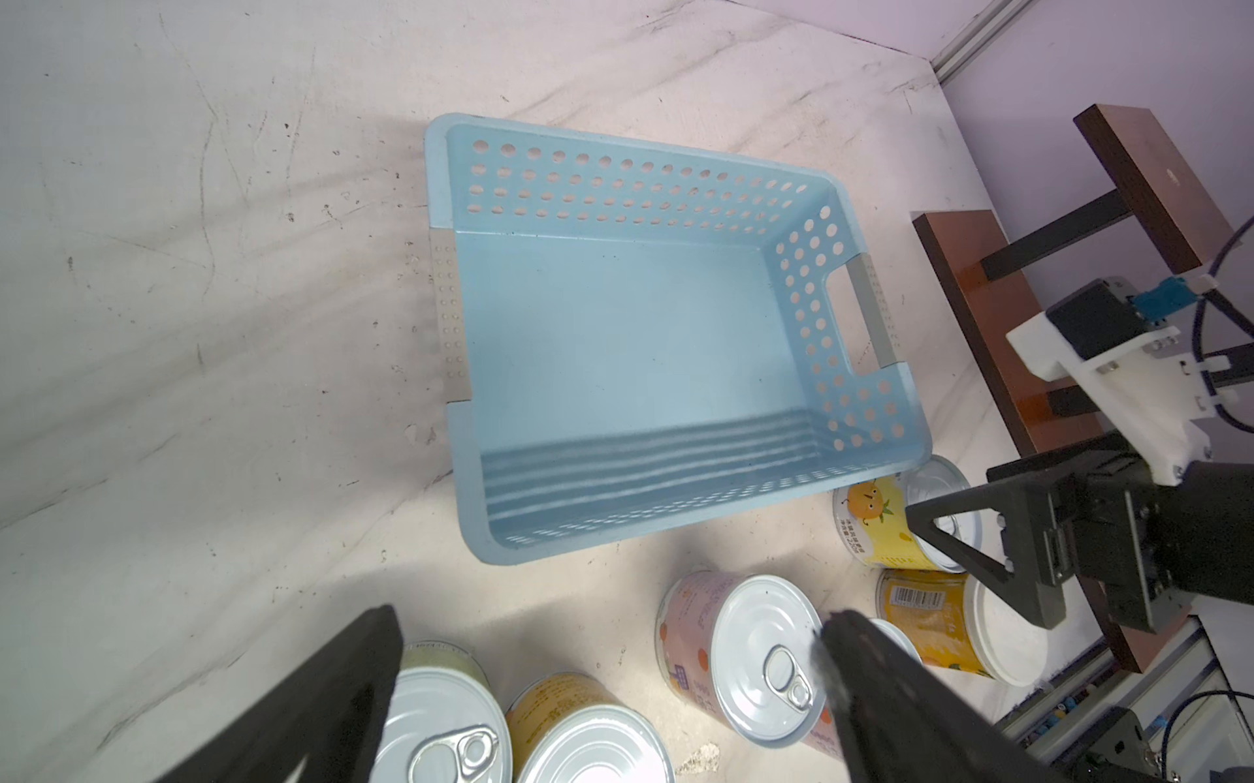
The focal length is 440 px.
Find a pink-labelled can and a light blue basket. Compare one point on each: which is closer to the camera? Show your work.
Pink-labelled can: pixel (738, 624), depth ≈ 22.9 cm
Light blue basket: pixel (673, 400), depth ≈ 32.3 cm
Compare the depths: 22.9 < 32.3
Answer: pink-labelled can
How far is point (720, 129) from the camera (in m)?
0.434
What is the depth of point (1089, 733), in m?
0.388
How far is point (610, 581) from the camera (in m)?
0.272
